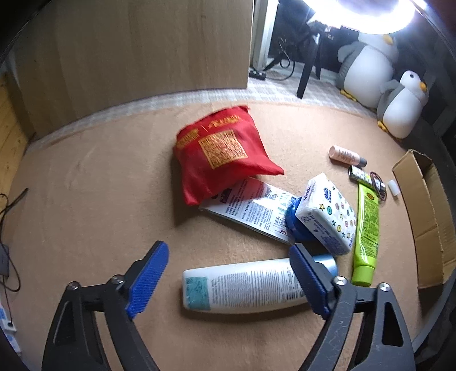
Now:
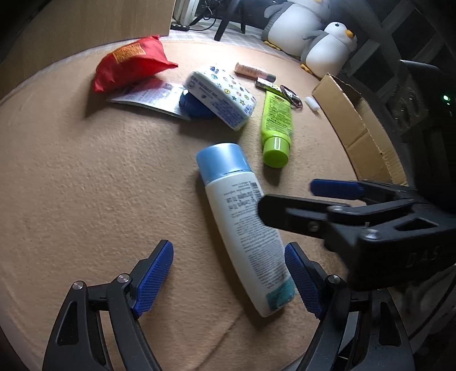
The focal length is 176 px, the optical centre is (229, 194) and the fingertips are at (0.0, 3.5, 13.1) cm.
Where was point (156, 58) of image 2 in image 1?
[259, 164]
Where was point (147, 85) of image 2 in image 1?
[246, 189]
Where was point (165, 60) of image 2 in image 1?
[269, 165]
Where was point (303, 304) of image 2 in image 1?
out of view
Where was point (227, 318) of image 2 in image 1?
out of view
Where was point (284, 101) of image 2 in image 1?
[374, 198]
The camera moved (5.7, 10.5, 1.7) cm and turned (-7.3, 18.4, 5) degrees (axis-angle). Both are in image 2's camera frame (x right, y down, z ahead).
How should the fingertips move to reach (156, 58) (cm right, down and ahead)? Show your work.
Same point in image 1: (259, 164)
Lens distortion: too large to triangulate
Estimated depth: about 14.3 cm
Right of the camera: about -8.3 cm
Down from the camera: about -15.5 cm
Offset = (right, down, depth) - fingertips = (-8.3, -15.5, 14.3) - (0.0, 3.5, 13.1) = (-8.3, -19.0, 1.2) cm
Would closing now pinch that exact spot? no
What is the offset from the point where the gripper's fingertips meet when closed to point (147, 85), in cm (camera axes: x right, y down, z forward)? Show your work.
Same point in image 1: (246, 189)
Lens distortion: too large to triangulate
Estimated depth: about 16.6 cm
Right of the camera: about -10.0 cm
Down from the camera: about -13.3 cm
Offset = (right, down, depth) - fingertips = (-10.0, -13.3, 16.6) - (0.0, 3.5, 13.1) = (-10.0, -16.8, 3.5) cm
Would closing now pinch that exact spot? no
